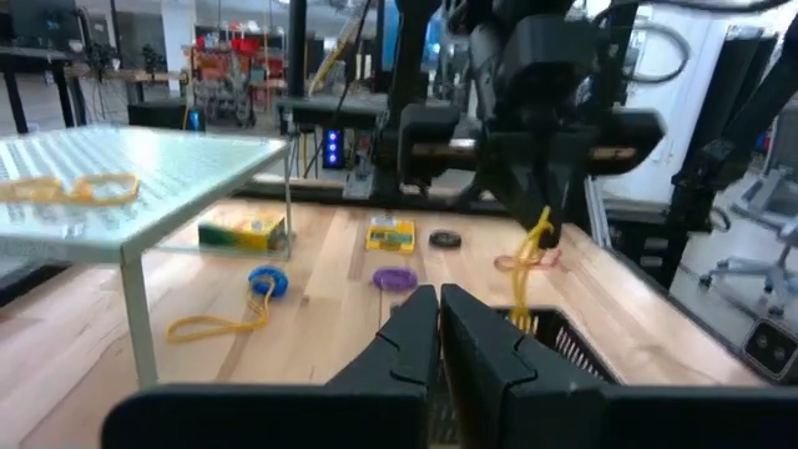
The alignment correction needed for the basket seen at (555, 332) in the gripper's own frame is 12.4 cm right and 15.2 cm down.
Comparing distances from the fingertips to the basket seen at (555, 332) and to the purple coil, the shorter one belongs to the basket.
